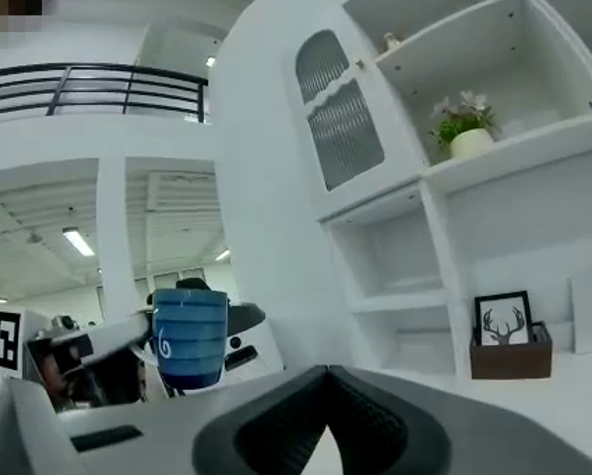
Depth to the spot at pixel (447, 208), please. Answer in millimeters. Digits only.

499

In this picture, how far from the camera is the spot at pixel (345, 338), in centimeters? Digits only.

83.5

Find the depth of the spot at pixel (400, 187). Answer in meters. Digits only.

0.409

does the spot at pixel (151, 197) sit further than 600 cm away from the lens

no

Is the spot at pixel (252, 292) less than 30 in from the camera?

no

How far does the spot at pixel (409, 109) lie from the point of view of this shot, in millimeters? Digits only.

502

